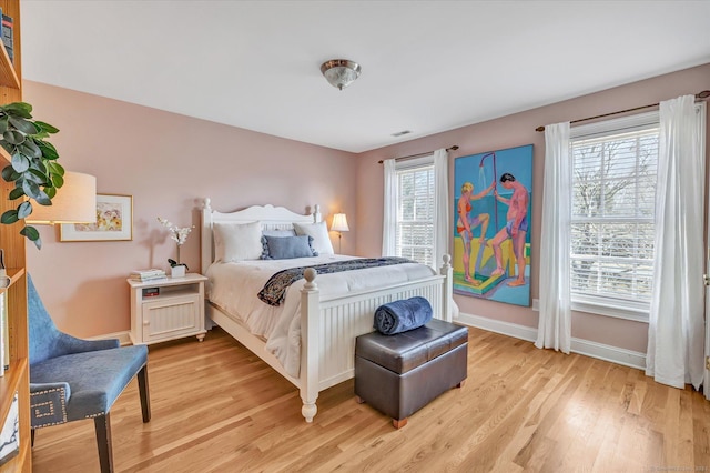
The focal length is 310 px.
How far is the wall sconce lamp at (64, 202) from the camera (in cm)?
176.3
